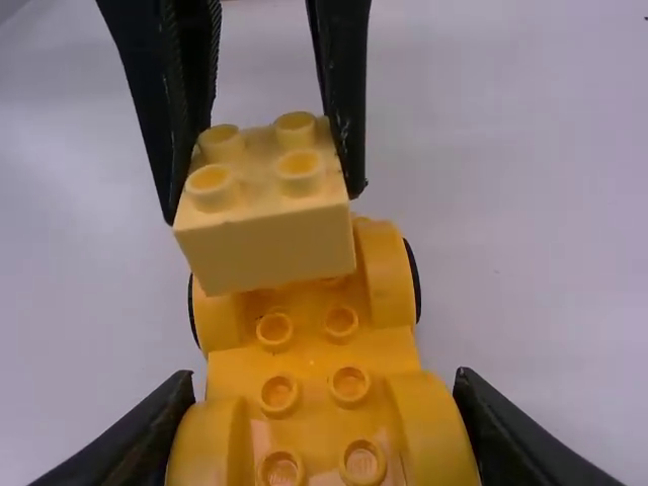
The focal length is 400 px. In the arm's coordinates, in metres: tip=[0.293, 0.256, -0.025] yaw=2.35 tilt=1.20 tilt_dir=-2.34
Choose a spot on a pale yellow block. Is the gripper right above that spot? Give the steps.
Pale yellow block: pixel (278, 248)
Spot straight below the gripper: (328, 393)
Offset right in the image ≈ -0.007 m
Offset up in the image ≈ 0.014 m
Image right, in the arm's axes = (cos(yaw), sin(yaw)) = (cos(2.35), sin(2.35)) = (-0.703, 0.711)
Image up, in the arm's axes = (-sin(yaw), cos(yaw)) = (-0.711, -0.703)
Move = offset right × image right + offset up × image up = -0.007 × (-0.703, 0.711) + 0.014 × (-0.711, -0.703) = (-0.005, -0.015) m
New position = tip + move = (0.293, 0.256) + (-0.005, -0.015) = (0.288, 0.241) m
Length of the move = √((-0.005)² + (-0.015)²) = 0.016 m
Lined up (within 0.02 m)? 0.016 < 0.02, so yes
